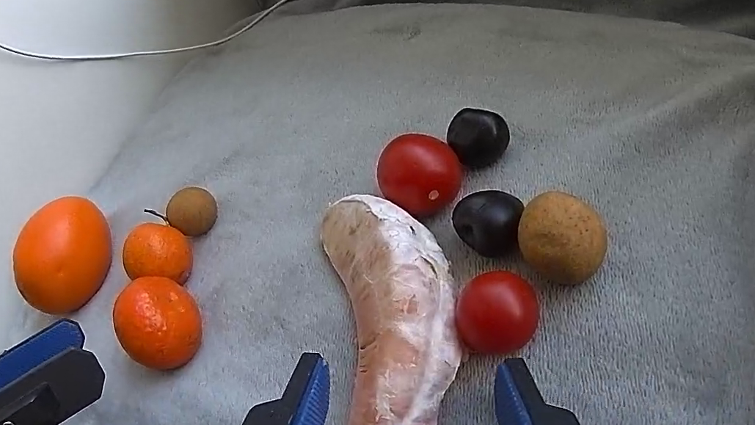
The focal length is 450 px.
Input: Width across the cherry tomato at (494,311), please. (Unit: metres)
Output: Somewhere near 0.025 m.
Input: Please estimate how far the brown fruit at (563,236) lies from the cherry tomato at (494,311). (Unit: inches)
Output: Around 1.2 in.
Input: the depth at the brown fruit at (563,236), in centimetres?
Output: Somewhere near 12.6 cm.
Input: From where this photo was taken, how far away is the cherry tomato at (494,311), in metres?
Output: The cherry tomato at (494,311) sits about 0.126 m away.
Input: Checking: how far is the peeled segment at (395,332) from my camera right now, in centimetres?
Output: 12.6 cm.
